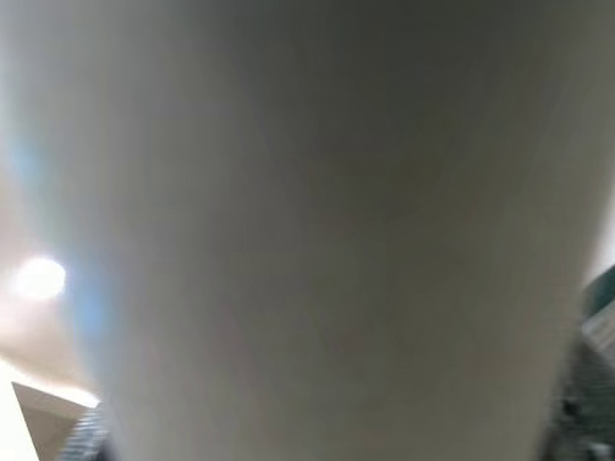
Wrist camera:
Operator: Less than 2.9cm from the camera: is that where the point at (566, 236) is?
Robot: No.
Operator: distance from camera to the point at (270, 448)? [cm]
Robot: About 6.5cm.
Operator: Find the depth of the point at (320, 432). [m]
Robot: About 0.063m.
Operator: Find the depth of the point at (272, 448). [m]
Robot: About 0.065m.
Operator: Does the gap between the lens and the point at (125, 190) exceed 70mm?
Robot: No.
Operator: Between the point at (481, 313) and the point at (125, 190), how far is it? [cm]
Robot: About 4.3cm.
